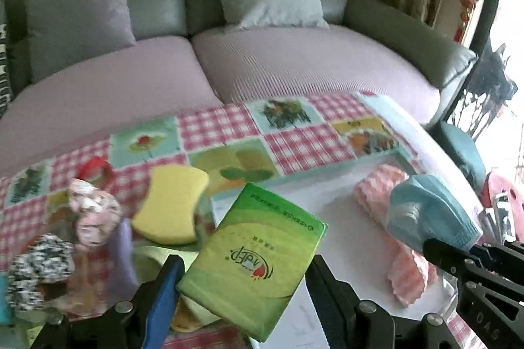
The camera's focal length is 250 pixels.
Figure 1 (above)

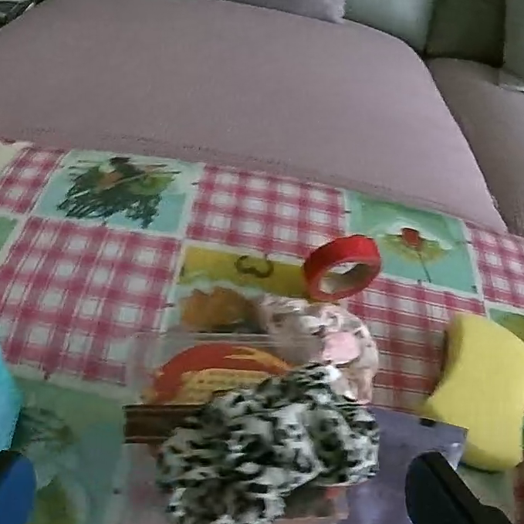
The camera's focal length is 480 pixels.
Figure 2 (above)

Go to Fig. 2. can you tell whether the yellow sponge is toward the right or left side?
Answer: Right.
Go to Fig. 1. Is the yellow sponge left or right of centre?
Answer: Left.
